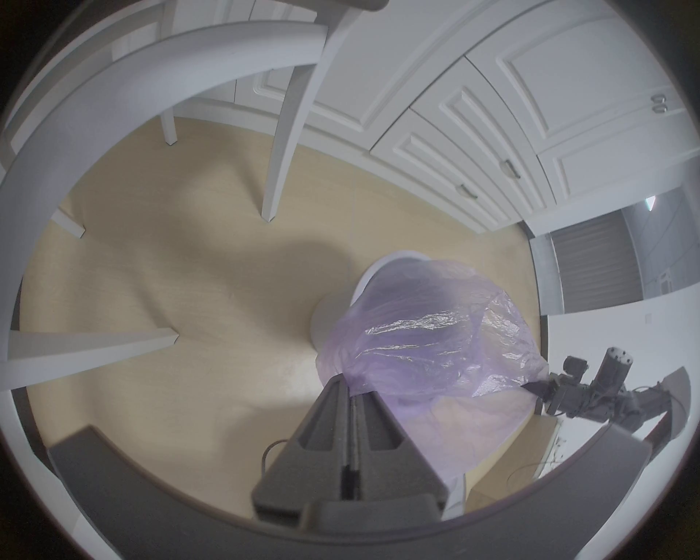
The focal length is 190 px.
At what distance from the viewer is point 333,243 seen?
1.584 ft

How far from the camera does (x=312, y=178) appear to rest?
19.29 inches

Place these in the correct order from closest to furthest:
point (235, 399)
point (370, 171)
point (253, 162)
point (235, 399), point (253, 162), point (370, 171)

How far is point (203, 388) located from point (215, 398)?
1.18 inches

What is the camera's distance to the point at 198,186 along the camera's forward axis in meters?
0.341

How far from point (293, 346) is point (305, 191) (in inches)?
15.38

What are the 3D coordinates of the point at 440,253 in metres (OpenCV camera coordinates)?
(0.355, -0.106, 0.697)

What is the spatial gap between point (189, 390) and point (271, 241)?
0.363 meters

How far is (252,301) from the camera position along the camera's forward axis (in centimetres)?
36.6

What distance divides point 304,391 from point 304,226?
38.7 centimetres

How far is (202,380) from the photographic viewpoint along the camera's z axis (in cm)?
28.6

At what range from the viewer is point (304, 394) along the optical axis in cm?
37.6

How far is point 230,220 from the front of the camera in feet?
1.216

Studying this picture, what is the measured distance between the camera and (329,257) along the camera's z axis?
18.51 inches

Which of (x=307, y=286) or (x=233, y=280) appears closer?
(x=233, y=280)

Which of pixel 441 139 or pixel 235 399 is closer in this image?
pixel 235 399

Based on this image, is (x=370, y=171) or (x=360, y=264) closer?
(x=360, y=264)

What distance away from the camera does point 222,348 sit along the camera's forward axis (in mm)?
320

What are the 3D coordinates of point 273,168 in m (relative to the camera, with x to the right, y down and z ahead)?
(-0.119, -0.174, 0.257)

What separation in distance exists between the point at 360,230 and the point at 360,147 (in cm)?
25.6

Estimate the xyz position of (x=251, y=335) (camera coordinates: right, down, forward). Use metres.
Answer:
(-0.202, 0.113, 0.352)

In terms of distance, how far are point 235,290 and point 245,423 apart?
28.3 centimetres

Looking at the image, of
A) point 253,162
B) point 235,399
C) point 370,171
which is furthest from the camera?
point 370,171
